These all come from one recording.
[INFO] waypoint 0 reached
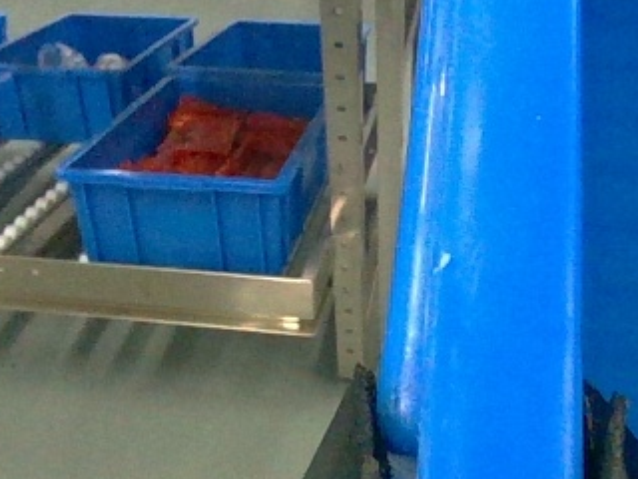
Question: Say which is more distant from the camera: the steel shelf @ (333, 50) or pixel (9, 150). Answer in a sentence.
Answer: The more distant is pixel (9, 150).

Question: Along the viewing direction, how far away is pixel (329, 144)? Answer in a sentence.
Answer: It's about 120.2 cm away.

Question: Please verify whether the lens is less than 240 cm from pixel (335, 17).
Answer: yes

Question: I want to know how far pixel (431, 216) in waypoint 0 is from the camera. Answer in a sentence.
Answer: It's about 8.3 cm away.

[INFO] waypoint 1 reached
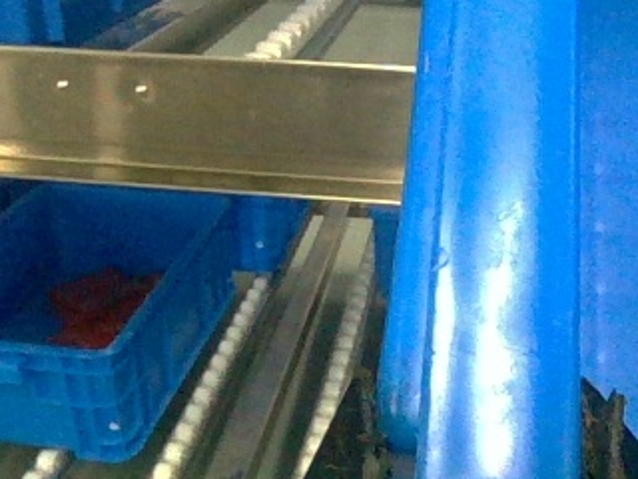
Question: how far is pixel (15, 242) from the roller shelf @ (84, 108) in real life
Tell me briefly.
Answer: 74.5 cm

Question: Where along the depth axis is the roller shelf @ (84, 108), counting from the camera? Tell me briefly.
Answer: Roughly 56.5 cm from the viewpoint.

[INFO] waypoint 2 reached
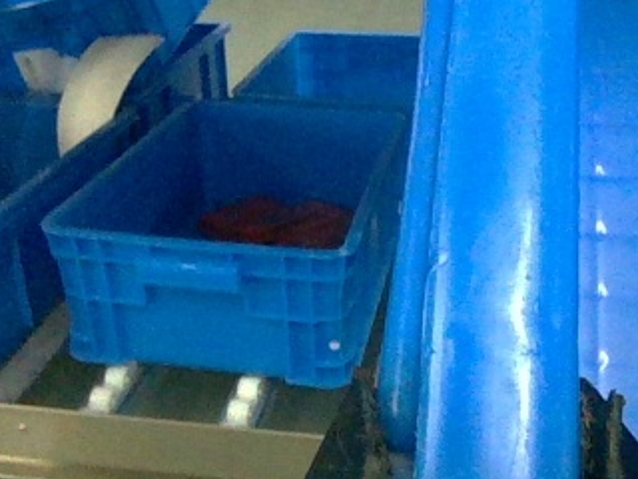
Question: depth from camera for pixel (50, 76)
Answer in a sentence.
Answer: I'd estimate 113.4 cm.

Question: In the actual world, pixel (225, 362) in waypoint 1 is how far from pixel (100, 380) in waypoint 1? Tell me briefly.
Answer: 26.1 cm

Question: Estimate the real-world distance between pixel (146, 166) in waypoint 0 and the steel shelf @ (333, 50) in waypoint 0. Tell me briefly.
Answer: Straight line: 44.4 cm.

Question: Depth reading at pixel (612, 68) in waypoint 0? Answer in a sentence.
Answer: The depth is 27.1 cm.

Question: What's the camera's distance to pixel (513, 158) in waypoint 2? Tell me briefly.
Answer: 8.9 cm.

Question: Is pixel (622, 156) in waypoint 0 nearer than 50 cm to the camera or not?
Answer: yes

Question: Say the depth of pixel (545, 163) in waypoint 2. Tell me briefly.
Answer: Roughly 8.9 cm.

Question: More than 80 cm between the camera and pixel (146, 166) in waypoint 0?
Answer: yes

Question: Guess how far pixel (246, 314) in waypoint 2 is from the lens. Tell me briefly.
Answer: Roughly 82.2 cm from the viewpoint.

